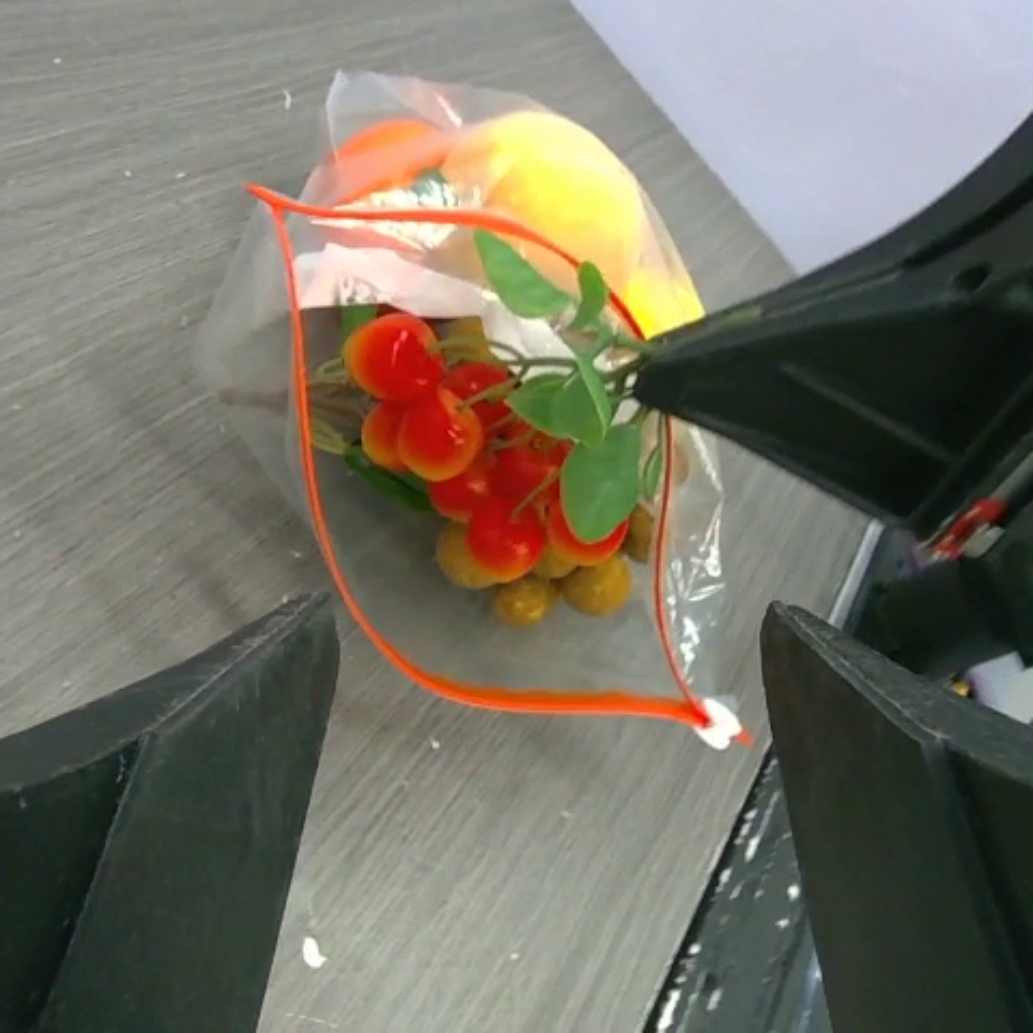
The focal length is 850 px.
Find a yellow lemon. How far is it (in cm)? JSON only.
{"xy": [539, 166], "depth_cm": 29.7}
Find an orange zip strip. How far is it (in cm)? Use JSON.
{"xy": [519, 700], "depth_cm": 29.6}
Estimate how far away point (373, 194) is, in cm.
30.4
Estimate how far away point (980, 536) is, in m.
0.210
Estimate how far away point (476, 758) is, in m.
0.317
